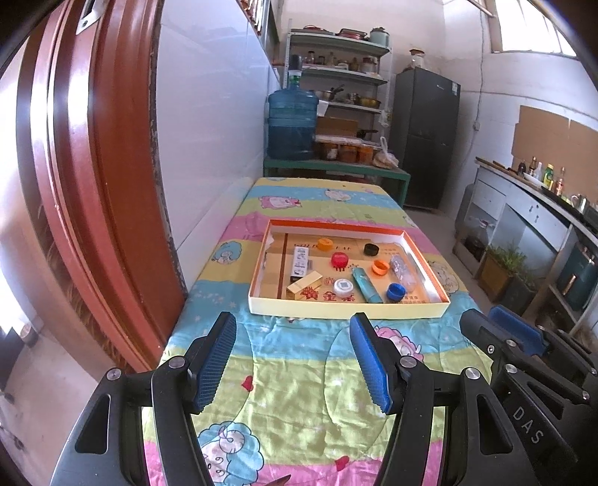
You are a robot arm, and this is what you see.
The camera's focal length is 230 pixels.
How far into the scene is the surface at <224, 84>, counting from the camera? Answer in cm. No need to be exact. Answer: roughly 36 centimeters
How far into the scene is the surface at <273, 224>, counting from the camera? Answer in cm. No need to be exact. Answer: roughly 48 centimeters
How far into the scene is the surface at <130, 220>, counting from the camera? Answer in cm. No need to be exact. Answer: roughly 18 centimeters
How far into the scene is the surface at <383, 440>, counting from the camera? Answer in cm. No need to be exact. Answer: roughly 17 centimeters
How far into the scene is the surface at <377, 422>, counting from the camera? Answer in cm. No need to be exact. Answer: roughly 18 centimeters
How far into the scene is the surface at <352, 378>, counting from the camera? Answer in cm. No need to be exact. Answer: roughly 23 centimeters
